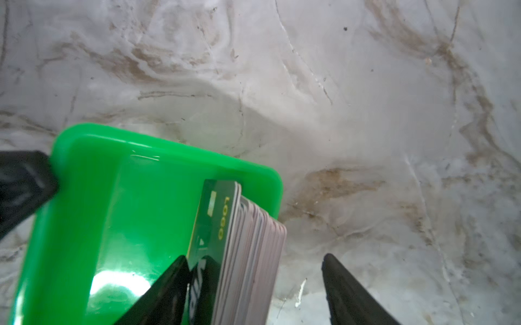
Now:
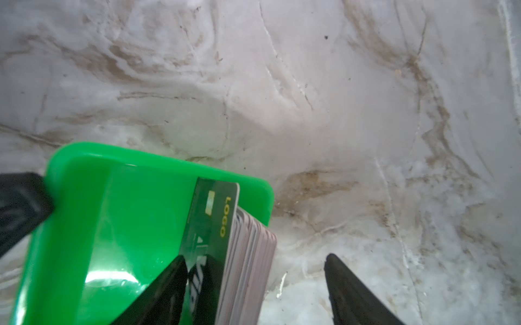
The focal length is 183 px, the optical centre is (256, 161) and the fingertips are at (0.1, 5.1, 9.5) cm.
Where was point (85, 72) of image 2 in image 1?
[109, 74]
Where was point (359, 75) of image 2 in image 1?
[383, 66]
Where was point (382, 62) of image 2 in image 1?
[408, 51]
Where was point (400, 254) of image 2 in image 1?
[439, 265]
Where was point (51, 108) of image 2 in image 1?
[79, 108]
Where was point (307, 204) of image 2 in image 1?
[328, 205]
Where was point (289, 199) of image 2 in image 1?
[308, 199]
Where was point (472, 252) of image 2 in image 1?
out of view
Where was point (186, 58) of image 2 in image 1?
[203, 57]
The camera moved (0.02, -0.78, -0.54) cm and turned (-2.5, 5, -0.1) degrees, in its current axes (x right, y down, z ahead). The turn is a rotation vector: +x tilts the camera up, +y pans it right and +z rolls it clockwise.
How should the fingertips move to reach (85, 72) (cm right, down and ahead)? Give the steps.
Match in image 1: (109, 74)
Lens distortion: small
Corrected for the turn = (109, 74) rotated by (2.5, -5, 0.1) degrees = (77, 56)
Parallax in y = 56 − 72 = -16 px
Pixels from centre = 56 − 161 = -105 px
Depth = (focal length × move down − pixels from centre × move ahead) ÷ parallax = (183 × (-0.78) − (-105) × (-0.54)) ÷ (-16) = (-142.74 − 56.7) ÷ (-16) = -199.44 ÷ (-16) = 12.5 cm
Right of the camera ≈ -11.8 cm
Down from the camera ≈ -5.7 cm
From the fingertips = (right, down, depth) − fingertips = (-11.8, -5.7, 12.5) − (0.1, 5.1, 9.5) = (-11.9, -10.8, 3.0) cm
Would the fingertips close on that exact spot? no
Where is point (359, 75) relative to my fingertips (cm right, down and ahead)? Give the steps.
Match in image 1: (383, 66)
Lens distortion: small
Corrected for the turn = (383, 66) rotated by (2.5, -5, 0.1) degrees = (363, 61)
Parallax in y = 61 − 75 = -14 px
Pixels from centre = 61 − 161 = -100 px
Depth = (focal length × move down − pixels from centre × move ahead) ÷ parallax = (183 × (-0.78) − (-100) × (-0.54)) ÷ (-14) = (-142.74 − 54) ÷ (-14) = -196.74 ÷ (-14) = 14.1 cm
Right of the camera ≈ 8.0 cm
Down from the camera ≈ -6.2 cm
From the fingertips = (right, down, depth) − fingertips = (8.0, -6.2, 14.1) − (0.1, 5.1, 9.5) = (7.9, -11.3, 4.6) cm
Would the fingertips close on that exact spot? no
